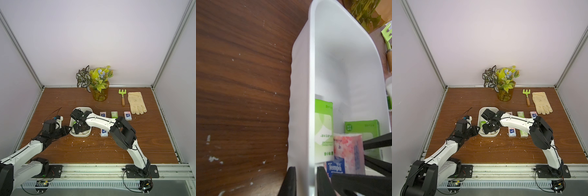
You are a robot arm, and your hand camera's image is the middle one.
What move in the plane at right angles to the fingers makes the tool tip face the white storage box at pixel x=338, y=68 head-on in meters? Right 0.061 m, then up 0.051 m
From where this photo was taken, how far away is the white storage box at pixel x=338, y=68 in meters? 0.223 m
